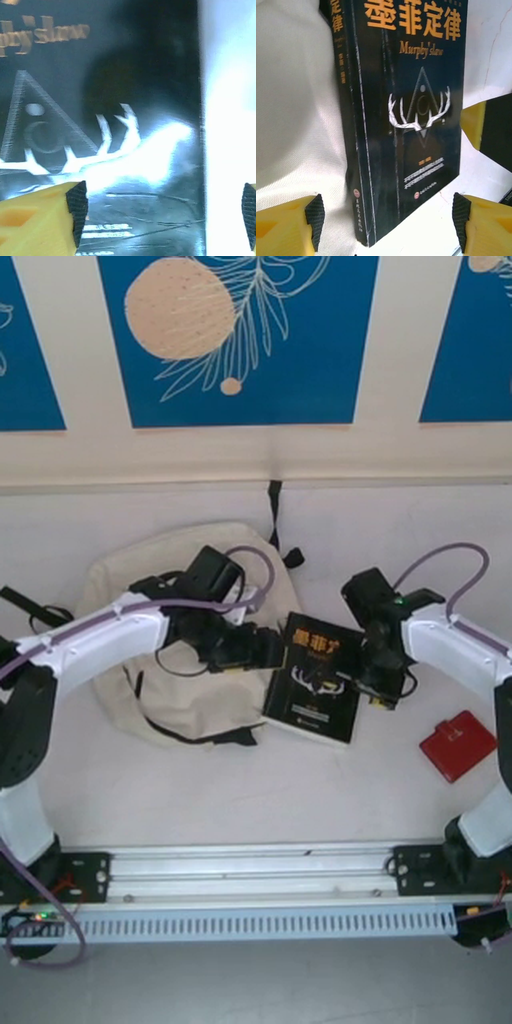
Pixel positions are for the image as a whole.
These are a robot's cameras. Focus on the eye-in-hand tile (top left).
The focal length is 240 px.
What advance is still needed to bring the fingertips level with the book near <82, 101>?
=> Around 2.7 centimetres.
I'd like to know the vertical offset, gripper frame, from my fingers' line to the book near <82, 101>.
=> Up 2.7 centimetres.
